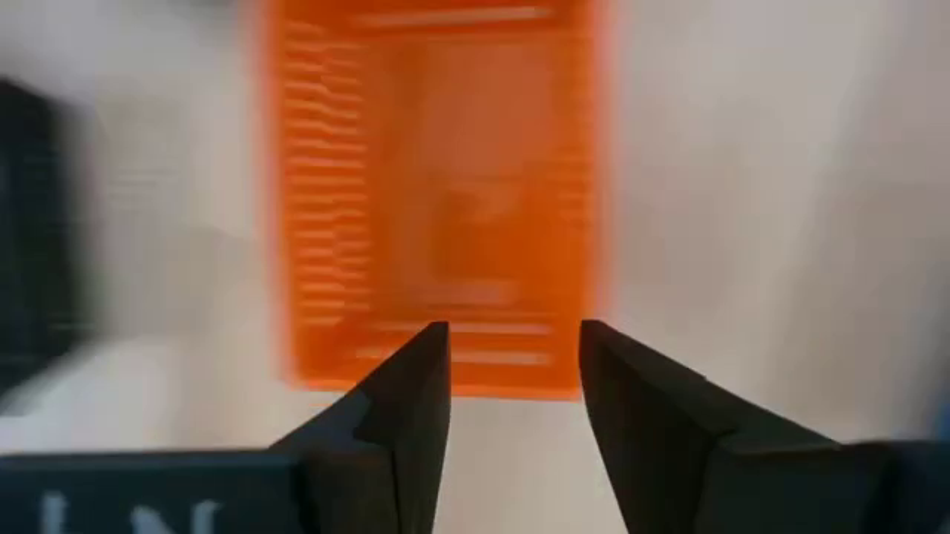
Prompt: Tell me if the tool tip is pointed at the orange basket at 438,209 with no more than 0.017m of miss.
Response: No

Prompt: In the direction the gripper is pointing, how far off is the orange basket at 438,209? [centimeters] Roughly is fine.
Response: 11cm

